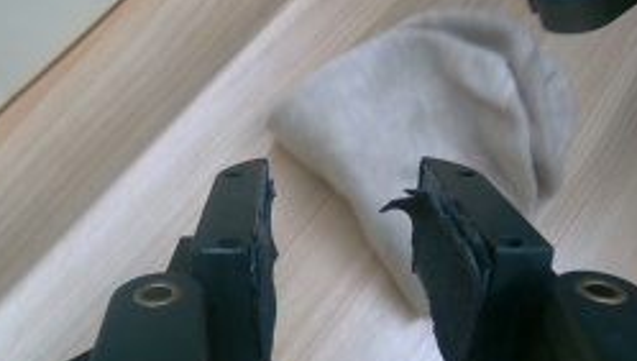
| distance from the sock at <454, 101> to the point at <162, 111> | 10.1 cm |
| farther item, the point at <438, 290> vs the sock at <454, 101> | The sock at <454, 101> |
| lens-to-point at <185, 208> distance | 18.2 cm |
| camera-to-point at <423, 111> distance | 19.7 cm |
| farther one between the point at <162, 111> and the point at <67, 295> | The point at <162, 111> |
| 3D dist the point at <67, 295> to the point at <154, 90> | 7.5 cm |
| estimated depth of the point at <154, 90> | 19.4 cm |
